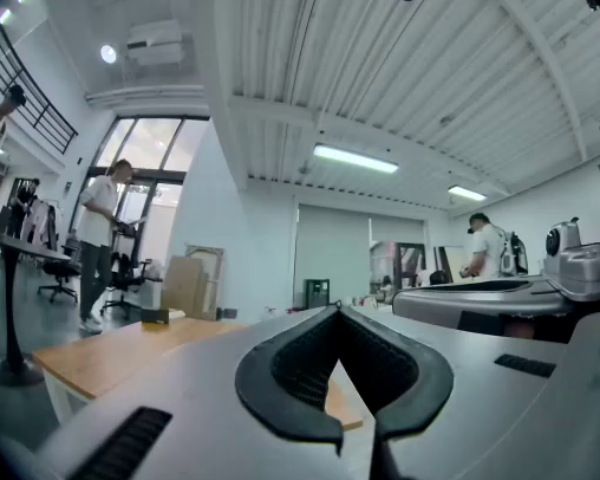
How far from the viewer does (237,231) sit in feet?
10.878

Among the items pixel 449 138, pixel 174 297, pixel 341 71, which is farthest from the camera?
pixel 174 297

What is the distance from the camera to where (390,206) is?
152.05 inches

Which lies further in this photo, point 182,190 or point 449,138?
point 182,190

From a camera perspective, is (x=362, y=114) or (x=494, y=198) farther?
(x=494, y=198)

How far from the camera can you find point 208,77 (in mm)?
1180

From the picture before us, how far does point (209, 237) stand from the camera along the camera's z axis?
320.0 centimetres

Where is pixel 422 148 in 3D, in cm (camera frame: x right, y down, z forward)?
(166.0, -126.2, 191.4)

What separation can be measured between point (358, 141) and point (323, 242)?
215.0 cm

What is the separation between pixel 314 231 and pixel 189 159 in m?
3.333

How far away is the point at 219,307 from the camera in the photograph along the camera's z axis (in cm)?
288.2

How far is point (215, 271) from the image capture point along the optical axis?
9.843 feet

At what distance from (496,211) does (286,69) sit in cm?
523.6

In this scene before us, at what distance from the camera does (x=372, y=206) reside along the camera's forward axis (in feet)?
12.460

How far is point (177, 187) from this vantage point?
11.791ft

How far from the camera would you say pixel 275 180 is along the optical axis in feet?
11.560

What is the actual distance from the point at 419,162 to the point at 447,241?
3020 millimetres

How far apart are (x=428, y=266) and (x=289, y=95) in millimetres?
4719

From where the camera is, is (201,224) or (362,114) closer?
(362,114)

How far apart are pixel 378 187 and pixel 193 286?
3862 millimetres

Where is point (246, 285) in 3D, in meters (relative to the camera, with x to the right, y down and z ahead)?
(-0.942, 0.794, 3.141)

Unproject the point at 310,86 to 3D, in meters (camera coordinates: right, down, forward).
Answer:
(0.041, -1.575, 1.481)

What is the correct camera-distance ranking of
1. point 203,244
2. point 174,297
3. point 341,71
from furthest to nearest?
point 203,244, point 174,297, point 341,71
